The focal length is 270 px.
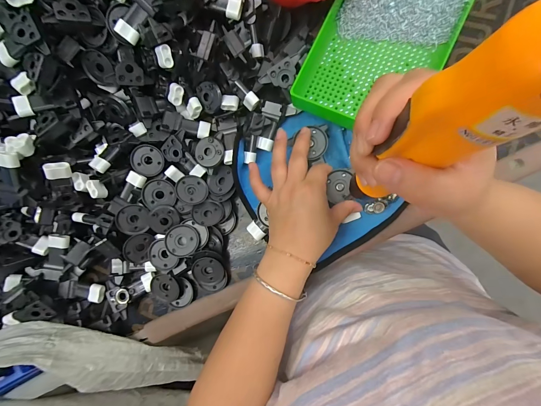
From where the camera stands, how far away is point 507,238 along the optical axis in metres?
0.207

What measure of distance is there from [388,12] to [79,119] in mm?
410

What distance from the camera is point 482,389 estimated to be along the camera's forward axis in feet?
0.552

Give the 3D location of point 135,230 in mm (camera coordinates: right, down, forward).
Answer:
(-181, 37, 358)

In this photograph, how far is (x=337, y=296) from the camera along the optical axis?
0.326 meters

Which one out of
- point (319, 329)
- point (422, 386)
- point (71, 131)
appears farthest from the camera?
point (71, 131)

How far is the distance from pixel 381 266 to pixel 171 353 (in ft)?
1.100

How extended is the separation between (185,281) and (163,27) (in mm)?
318

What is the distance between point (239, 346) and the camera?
0.260 metres

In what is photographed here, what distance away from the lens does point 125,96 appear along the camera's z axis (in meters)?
0.362

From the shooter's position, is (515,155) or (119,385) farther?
(119,385)

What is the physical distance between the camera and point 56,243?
367 millimetres

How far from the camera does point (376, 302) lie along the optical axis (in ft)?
0.964

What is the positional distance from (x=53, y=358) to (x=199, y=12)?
0.462 metres

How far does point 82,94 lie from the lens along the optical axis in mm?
374

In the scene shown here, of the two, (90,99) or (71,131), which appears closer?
(71,131)

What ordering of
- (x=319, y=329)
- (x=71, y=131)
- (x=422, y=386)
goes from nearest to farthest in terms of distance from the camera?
(x=422, y=386) → (x=319, y=329) → (x=71, y=131)

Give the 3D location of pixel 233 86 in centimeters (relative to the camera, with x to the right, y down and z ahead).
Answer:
(-4.7, -14.9, 34.2)

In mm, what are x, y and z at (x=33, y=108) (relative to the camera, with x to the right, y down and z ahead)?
(-288, -115, 325)

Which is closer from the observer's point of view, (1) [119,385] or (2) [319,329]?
(2) [319,329]

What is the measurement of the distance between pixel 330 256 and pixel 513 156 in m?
0.245

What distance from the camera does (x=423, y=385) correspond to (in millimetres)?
186

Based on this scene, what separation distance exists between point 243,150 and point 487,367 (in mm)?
314
